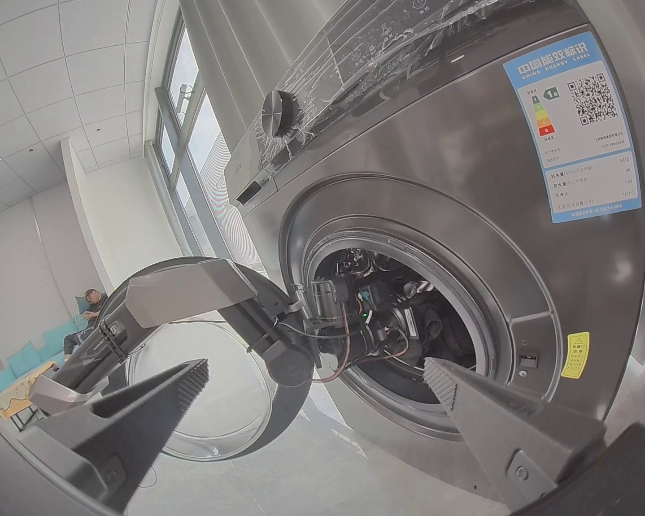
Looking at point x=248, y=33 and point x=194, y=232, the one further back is point x=194, y=232.
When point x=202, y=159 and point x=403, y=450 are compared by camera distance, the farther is point x=202, y=159.
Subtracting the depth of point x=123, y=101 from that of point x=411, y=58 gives -1.77 m.
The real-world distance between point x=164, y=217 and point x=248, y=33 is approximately 3.41 m.
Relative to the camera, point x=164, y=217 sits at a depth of 3.25 m.
